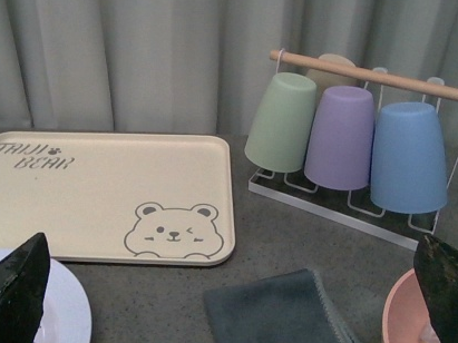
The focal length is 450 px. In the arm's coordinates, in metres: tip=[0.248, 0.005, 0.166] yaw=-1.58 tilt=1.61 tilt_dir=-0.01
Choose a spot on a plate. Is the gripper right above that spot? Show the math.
Plate: at (64, 334)
Where the gripper would land: below the picture
Error right in the picture ≈ -0.121 m
Error up in the picture ≈ 0.182 m
Picture right, in the arm's axes = (cos(yaw), sin(yaw)) = (cos(-1.58), sin(-1.58)) = (-0.009, -1.000)
Picture up, in the arm's axes = (-sin(yaw), cos(yaw)) = (1.000, -0.009)
Move = error right × picture right + error up × picture up = -0.121 × (-0.009, -1.000) + 0.182 × (1.000, -0.009) = (0.183, 0.119) m
Target = tip + move = (0.248, 0.005) + (0.183, 0.119) = (0.431, 0.124) m
Distance to move = √(0.183² + 0.119²) = 0.218 m
Lined up (within 0.02 m)? 0.218 ≥ 0.02, so no
